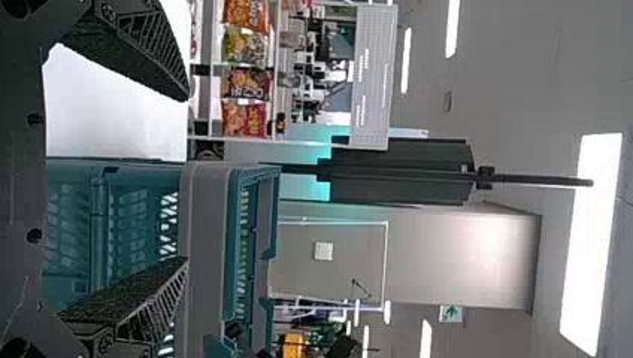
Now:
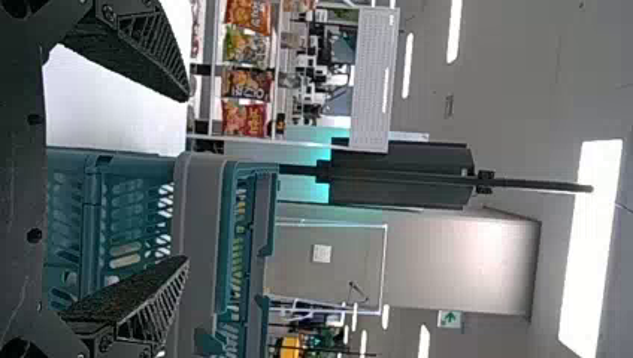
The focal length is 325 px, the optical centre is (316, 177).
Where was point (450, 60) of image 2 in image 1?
[448, 54]
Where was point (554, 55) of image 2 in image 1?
[553, 49]
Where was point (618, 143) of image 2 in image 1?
[618, 137]
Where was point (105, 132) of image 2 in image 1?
[108, 139]
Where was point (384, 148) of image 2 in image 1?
[384, 145]
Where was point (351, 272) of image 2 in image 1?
[353, 269]
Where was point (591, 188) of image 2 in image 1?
[591, 182]
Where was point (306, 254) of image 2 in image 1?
[308, 252]
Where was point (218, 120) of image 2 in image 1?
[218, 120]
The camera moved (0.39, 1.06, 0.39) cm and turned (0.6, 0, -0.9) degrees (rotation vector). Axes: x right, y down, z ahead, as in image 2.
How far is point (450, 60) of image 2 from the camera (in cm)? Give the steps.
Same point in image 1: (448, 54)
Lens distortion: small
Without the rotation = (448, 54) rotated by (-0.6, 0, 0.9) degrees = (449, 60)
Parallax in x = 449 − 450 = -1 px, too small to triangulate
Depth ≈ 446.4 cm
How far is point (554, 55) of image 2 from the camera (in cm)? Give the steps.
Same point in image 1: (553, 49)
Lens distortion: small
Without the rotation = (553, 49) rotated by (-0.6, 0, 0.9) degrees = (554, 57)
Parallax in y = 57 − 55 = 2 px, too small to triangulate
Depth ≈ 244.8 cm
